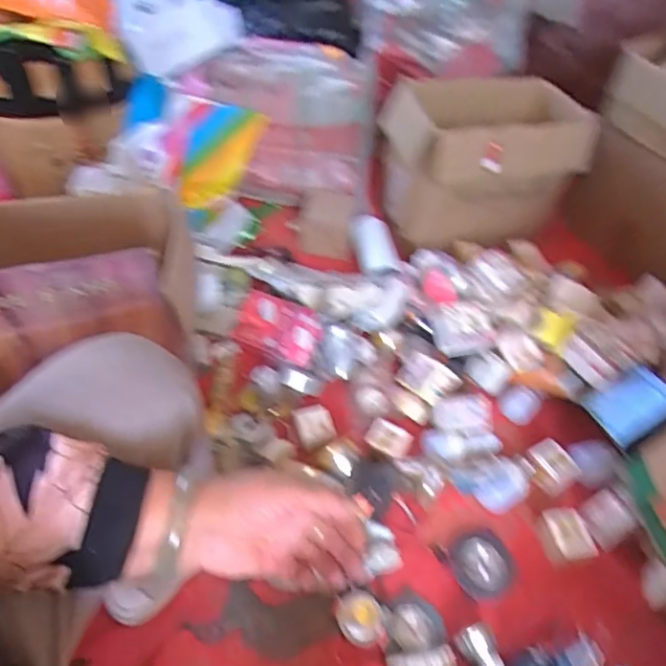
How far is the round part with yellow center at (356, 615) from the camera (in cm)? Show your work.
Endpoints: (359, 590), (359, 647)
Physical size ≈ 7.5 cm
Apparent size = 647 - 590 = 57 px
Focal length ≈ 550 px
Depth = focal length × physical size / apparent size = 550 × 7.5 / 57 = 72.4 cm
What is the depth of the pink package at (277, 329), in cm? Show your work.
Endpoints: (238, 311), (318, 344)
Physical size ≈ 15.7 cm
Apparent size = √((318 - 238)² + (344 - 311)²) = 87 px
Depth = focal length × physical size / apparent size = 550 × 15.7 / 87 = 99.3 cm
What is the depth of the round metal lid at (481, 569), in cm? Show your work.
Endpoints: (481, 530), (481, 600)
Physical size ≈ 10.2 cm
Apparent size = 600 - 530 = 70 px
Depth = focal length × physical size / apparent size = 550 × 10.2 / 70 = 80.1 cm
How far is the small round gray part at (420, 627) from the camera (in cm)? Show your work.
Endpoints: (386, 627), (445, 628)
Physical size ≈ 7.8 cm
Apparent size = √((445 - 386)² + (628 - 627)²) = 59 px
Depth = focal length × physical size / apparent size = 550 × 7.8 / 59 = 72.7 cm
